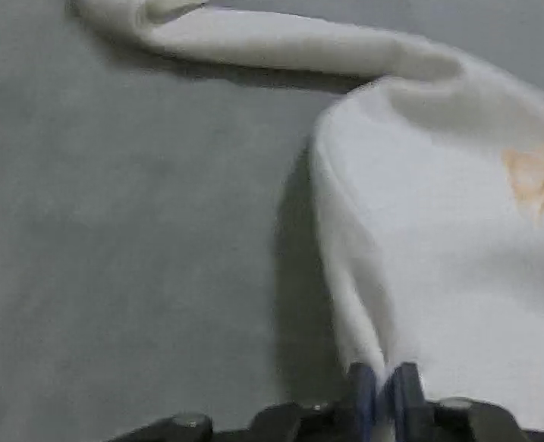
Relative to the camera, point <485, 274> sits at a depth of 8.9 in.
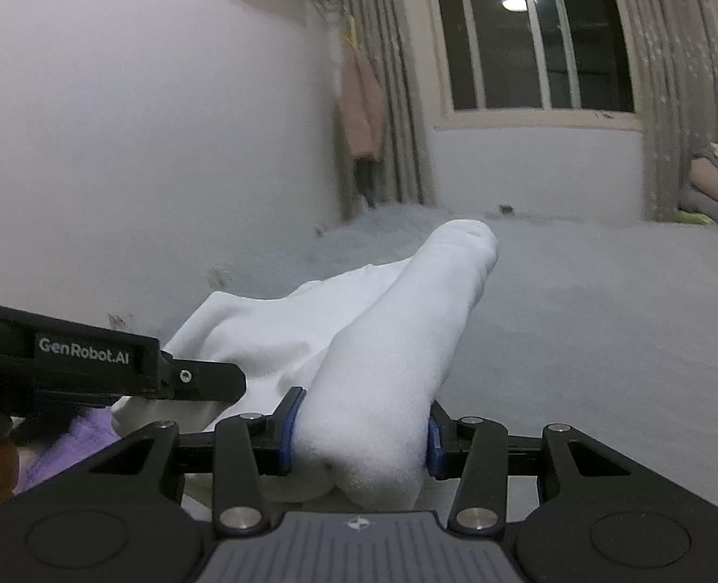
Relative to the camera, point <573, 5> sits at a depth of 76.1 in.
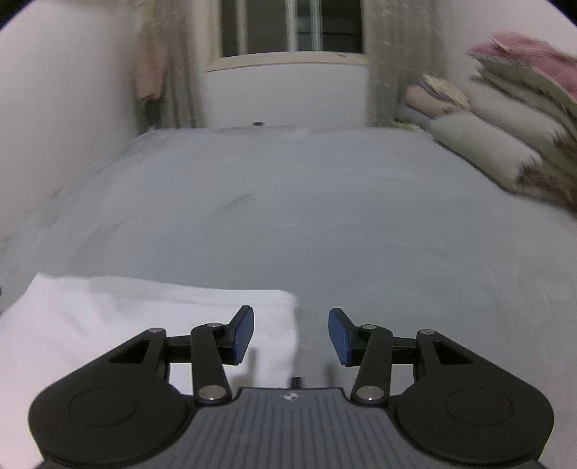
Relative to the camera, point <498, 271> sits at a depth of 10.7 in.
